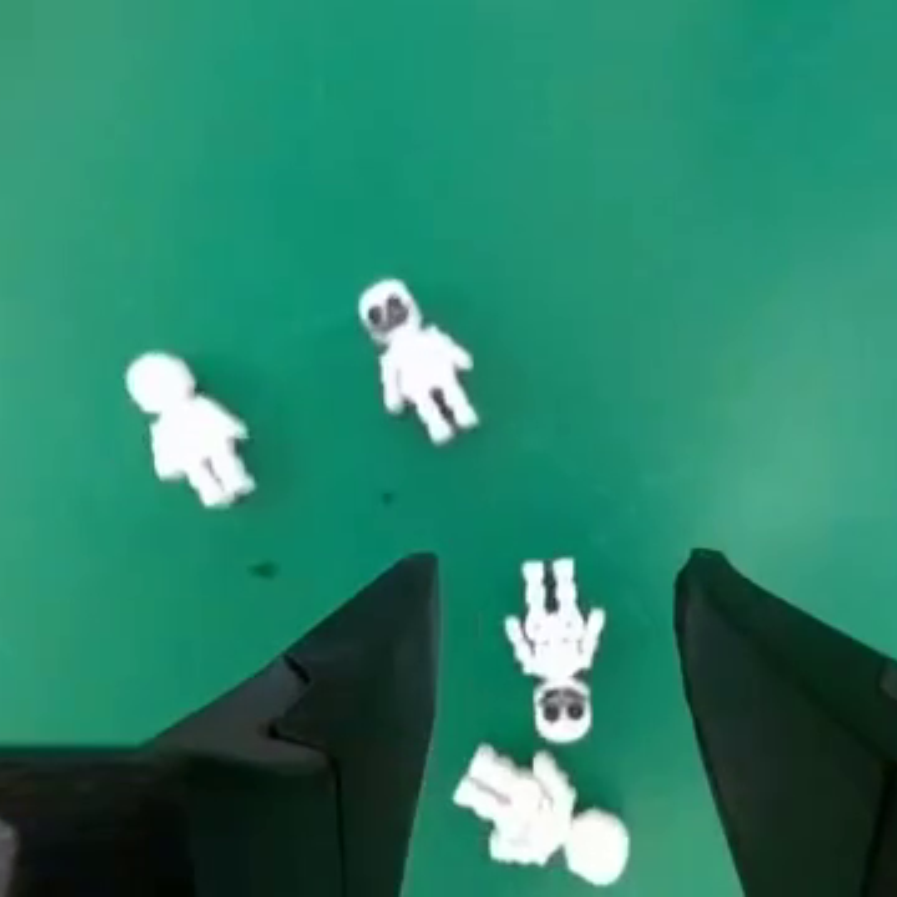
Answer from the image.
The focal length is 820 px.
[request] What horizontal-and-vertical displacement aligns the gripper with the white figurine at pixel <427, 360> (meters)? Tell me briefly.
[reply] 0.021m to the left and 0.014m up in the tool frame.
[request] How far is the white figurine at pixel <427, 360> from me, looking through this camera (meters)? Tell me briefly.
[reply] Looks like 0.171m.
